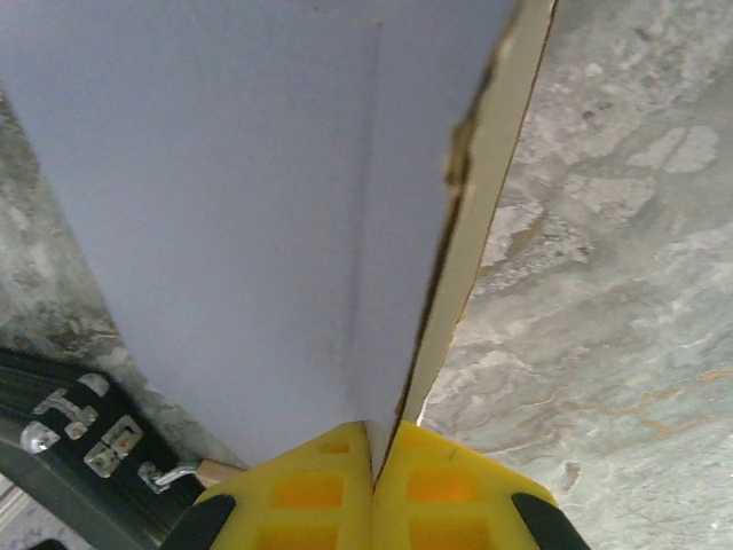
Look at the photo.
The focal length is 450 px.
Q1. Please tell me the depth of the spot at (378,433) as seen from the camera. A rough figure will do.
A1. approximately 3 in

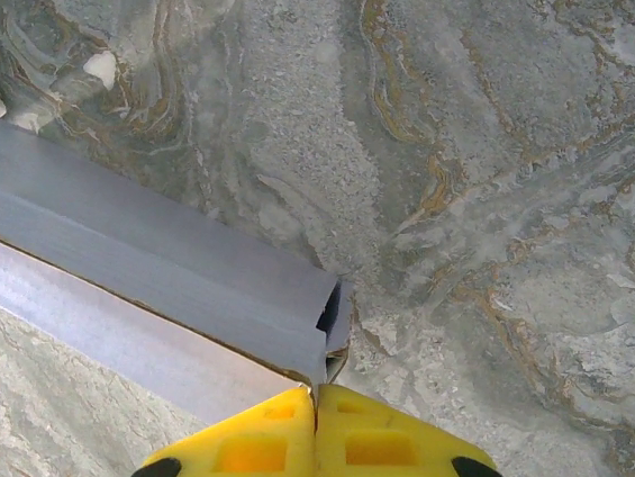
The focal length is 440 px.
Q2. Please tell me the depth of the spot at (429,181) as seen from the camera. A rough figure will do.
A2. approximately 9 in

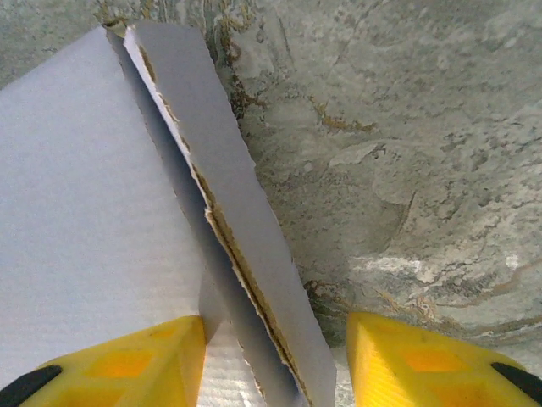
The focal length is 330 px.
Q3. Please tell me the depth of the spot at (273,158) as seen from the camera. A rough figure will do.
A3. approximately 4 in

